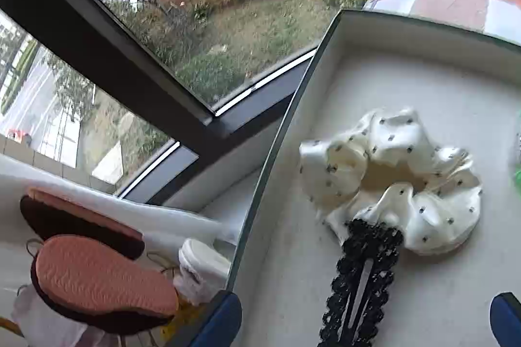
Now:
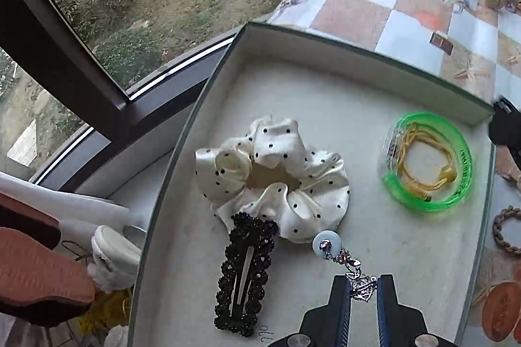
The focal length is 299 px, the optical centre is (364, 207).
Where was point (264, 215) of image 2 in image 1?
[384, 223]
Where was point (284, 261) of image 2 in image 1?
[405, 277]
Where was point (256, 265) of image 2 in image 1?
[375, 282]
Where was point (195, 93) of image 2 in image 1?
[283, 106]
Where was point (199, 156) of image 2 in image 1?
[305, 149]
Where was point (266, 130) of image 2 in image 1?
[383, 121]
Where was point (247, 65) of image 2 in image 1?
[347, 59]
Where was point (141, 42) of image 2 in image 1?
[221, 66]
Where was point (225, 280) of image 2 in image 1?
[336, 300]
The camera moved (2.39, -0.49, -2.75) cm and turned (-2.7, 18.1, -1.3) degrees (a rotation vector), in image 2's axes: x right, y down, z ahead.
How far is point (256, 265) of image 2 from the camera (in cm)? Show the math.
Same point in image 1: (375, 282)
Lens distortion: too large to triangulate
Estimated depth ≈ 16.8 cm
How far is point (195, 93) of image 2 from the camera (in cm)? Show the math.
Same point in image 1: (283, 106)
Lens distortion: too large to triangulate
Estimated depth ≈ 59.4 cm
